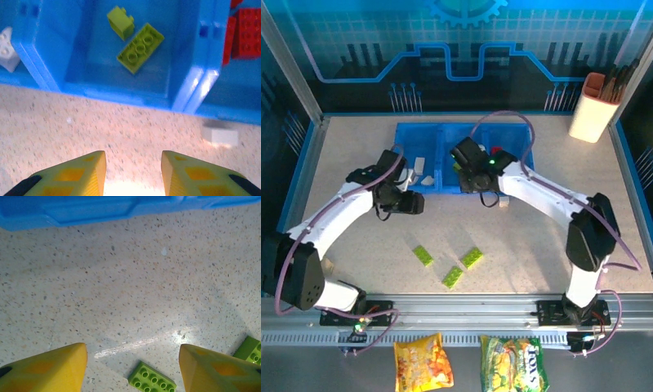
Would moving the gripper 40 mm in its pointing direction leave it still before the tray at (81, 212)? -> Yes
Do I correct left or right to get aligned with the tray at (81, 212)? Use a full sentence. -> To line up with the tray at (81, 212), the gripper must shift left.
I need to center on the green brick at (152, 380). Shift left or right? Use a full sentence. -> In the photo, the green brick at (152, 380) is found to the right of the gripper.
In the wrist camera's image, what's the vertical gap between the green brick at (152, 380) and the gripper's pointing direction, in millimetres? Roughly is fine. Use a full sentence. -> For the arm to point straight at the green brick at (152, 380), its up/down shift in the gripper's own frame is 125 mm down.
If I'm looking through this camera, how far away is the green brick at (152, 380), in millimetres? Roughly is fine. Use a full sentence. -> From the lens, the green brick at (152, 380) is about 209 mm away.
